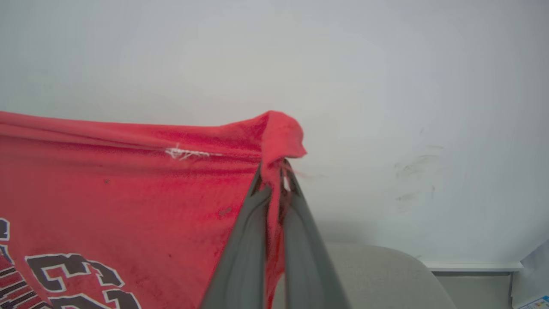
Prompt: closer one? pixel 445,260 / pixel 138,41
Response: pixel 138,41

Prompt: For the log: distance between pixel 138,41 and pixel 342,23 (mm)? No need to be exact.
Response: 321

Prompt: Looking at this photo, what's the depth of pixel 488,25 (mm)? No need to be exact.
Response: 294

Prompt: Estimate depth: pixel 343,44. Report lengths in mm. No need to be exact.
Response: 322

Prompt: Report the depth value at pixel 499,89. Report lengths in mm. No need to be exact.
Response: 343

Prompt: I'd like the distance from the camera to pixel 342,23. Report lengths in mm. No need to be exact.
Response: 307

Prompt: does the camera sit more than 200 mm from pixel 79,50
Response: yes

